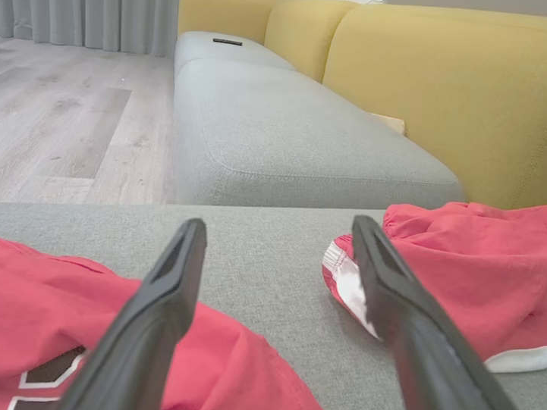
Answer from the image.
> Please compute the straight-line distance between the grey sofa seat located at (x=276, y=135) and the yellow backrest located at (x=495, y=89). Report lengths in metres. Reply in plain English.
I'd say 0.479 meters.
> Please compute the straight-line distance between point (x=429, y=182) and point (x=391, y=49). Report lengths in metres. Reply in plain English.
I'd say 0.612 meters.
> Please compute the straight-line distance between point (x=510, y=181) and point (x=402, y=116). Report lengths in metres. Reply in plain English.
I'd say 0.413 meters.
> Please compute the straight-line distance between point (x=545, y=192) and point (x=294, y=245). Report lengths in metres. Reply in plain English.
I'd say 0.642 meters.
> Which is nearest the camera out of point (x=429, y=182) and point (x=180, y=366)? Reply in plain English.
The closer one is point (x=180, y=366).
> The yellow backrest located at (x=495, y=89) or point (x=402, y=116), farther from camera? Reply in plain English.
My answer is point (x=402, y=116).
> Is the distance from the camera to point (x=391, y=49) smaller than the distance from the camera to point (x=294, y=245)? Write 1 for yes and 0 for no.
0
